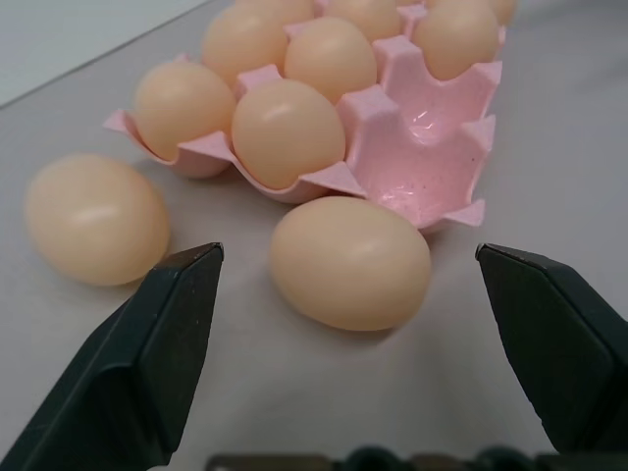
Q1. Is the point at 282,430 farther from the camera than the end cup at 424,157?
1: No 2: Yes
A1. 1

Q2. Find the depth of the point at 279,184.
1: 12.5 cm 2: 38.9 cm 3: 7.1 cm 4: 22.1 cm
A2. 1

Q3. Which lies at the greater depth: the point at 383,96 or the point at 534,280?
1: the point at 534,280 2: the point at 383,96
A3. 2

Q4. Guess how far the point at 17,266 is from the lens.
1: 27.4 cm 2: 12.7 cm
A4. 2

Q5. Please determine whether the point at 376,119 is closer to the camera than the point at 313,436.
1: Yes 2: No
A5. 2

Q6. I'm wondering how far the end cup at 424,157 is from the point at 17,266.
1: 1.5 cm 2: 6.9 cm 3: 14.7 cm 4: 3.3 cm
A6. 3

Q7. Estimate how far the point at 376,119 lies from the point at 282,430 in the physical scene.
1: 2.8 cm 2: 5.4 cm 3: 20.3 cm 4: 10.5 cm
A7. 4

